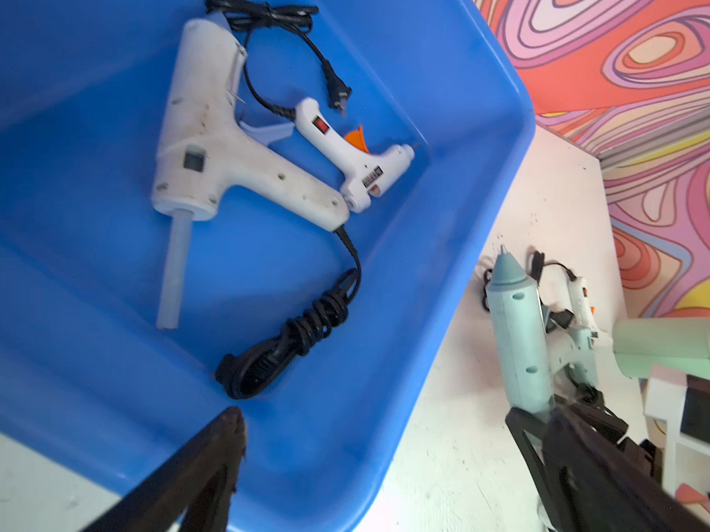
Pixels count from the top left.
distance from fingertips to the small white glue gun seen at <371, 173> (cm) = 25.4
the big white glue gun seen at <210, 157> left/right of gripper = left
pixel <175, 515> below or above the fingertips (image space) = below
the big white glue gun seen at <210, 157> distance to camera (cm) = 21.9
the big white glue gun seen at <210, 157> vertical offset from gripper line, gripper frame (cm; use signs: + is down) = -4.3
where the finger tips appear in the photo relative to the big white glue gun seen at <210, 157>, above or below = below
